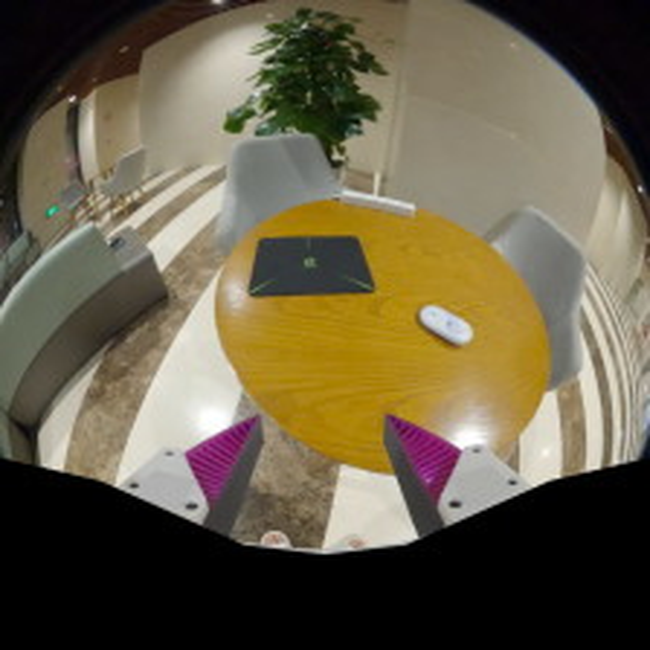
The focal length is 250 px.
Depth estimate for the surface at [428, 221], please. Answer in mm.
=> The surface at [428, 221] sits about 718 millimeters away.
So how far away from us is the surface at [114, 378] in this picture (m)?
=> I'd estimate 1.059 meters.
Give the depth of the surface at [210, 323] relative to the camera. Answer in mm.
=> Approximately 1386 millimeters.
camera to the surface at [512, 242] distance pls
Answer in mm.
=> About 945 millimeters from the camera.
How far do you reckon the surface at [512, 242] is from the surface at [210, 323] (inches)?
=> Straight line: 66.9 inches.
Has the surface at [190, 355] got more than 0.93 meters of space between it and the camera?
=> Yes
